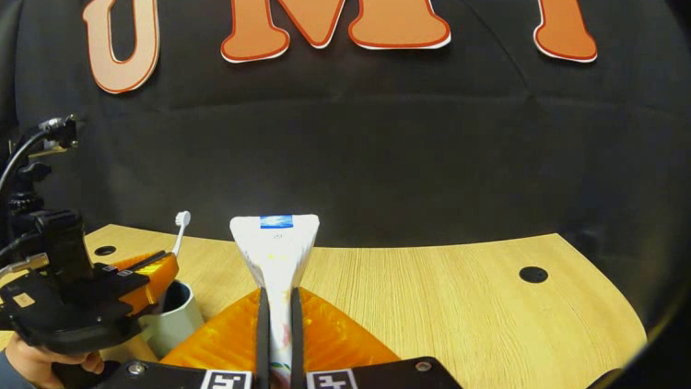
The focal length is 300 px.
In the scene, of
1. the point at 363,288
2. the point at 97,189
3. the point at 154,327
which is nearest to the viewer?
the point at 154,327

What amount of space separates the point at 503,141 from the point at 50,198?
1005 mm

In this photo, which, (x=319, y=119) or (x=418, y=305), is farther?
(x=319, y=119)

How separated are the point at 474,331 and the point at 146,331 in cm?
35.2

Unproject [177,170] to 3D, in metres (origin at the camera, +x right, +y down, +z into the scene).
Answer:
(-0.329, -0.050, 0.513)

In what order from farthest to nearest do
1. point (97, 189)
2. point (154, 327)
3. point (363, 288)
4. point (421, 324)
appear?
1. point (97, 189)
2. point (363, 288)
3. point (421, 324)
4. point (154, 327)

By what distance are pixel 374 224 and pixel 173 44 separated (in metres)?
0.52

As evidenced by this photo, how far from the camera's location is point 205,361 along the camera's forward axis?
0.07 metres

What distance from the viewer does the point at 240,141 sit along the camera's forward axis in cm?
47.1

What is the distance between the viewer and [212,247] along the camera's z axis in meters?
0.53

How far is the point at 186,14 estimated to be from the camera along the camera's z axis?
376 millimetres

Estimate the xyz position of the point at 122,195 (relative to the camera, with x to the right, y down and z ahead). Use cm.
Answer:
(-51.5, 1.7, 54.8)

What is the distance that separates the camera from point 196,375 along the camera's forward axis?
6.1 cm

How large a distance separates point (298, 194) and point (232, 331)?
407 mm

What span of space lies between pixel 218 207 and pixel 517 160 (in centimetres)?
54.5

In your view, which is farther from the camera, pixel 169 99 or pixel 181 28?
pixel 169 99

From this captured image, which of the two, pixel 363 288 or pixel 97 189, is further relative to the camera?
pixel 97 189

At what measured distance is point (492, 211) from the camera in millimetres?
464

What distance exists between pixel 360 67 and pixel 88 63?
2.099 feet

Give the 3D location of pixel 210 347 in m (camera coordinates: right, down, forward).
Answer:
(-0.043, 0.063, 0.084)

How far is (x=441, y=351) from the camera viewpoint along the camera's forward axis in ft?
0.90

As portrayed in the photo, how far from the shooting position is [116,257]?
1.478ft

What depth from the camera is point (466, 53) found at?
0.35 metres
